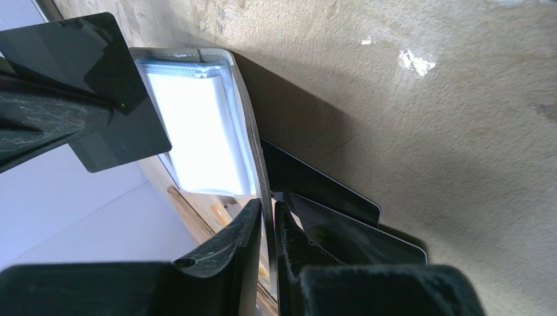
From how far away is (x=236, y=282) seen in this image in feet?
0.203

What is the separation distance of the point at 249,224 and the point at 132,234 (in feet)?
2.667

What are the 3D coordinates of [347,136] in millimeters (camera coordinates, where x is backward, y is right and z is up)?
(-115, 26, 10)

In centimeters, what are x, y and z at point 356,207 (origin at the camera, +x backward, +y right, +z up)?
(-13.4, 3.5, -2.2)

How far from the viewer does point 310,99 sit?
0.396 ft

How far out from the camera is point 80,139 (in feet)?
0.554

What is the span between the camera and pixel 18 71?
142mm

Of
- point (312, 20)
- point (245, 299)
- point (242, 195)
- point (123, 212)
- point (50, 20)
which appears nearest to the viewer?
point (245, 299)

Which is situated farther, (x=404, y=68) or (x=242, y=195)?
(x=242, y=195)

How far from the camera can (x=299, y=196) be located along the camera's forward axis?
0.169 meters

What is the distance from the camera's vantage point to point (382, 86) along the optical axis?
0.092m

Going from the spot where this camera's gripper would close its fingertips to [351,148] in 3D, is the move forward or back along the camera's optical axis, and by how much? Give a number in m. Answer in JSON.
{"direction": "back", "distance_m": 0.031}

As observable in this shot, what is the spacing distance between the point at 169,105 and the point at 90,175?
741mm

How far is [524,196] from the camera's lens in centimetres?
7.6

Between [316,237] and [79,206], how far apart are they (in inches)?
33.36

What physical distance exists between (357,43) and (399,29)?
0.014 metres

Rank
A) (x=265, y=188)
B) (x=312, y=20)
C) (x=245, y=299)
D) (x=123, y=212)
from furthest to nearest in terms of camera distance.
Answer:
(x=123, y=212) > (x=265, y=188) > (x=312, y=20) > (x=245, y=299)

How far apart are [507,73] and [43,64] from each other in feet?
0.638

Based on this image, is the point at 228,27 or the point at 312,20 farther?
the point at 228,27

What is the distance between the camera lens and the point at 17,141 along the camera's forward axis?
14.7 centimetres

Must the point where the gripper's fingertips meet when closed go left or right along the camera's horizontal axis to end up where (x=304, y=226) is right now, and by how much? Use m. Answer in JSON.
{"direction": "right", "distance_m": 0.022}

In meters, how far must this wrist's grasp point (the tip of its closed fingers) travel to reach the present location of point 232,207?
0.153

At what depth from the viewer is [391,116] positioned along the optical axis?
3.75 inches

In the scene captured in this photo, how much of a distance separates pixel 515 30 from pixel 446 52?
14mm

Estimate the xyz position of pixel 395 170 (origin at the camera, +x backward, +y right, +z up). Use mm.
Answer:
(-106, 42, -4)

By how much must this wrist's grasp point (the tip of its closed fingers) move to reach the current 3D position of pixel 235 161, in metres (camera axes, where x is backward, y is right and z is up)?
(-0.024, -0.021, 0.024)

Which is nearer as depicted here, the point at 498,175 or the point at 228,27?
the point at 498,175
